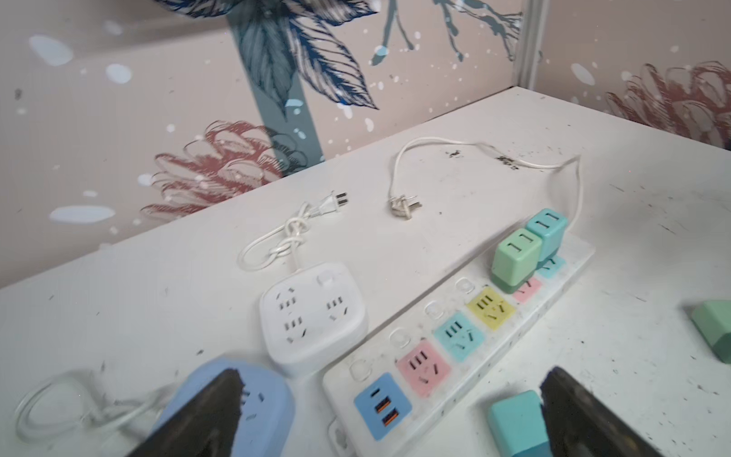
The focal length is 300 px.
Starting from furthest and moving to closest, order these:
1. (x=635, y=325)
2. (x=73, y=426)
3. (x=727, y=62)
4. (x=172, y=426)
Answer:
(x=727, y=62) > (x=73, y=426) > (x=635, y=325) > (x=172, y=426)

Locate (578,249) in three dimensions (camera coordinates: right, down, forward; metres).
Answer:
(0.230, 0.021, 0.315)

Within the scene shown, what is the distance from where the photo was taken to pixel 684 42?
18.29 inches

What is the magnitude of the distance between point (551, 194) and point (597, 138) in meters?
0.203

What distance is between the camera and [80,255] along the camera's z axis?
50.1 cm

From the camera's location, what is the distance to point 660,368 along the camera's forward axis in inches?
9.92

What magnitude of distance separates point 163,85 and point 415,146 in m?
0.408

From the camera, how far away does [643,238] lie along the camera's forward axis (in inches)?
13.72

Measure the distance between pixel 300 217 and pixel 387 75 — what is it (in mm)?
352

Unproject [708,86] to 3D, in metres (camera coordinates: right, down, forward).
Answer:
(0.590, -0.228, 0.464)

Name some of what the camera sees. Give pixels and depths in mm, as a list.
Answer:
- loose teal plug (519, 428): 220 mm
- green plug (517, 255): 263 mm
- blue round socket (268, 412): 255 mm

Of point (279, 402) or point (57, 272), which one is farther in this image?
point (57, 272)

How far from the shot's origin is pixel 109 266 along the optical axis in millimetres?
457

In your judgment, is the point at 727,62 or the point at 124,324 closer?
the point at 124,324

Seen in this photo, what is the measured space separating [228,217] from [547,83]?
2.560 feet

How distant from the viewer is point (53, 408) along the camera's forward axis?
32.1 cm

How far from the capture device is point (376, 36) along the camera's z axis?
0.552m

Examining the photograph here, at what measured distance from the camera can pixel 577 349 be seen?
27.4 cm
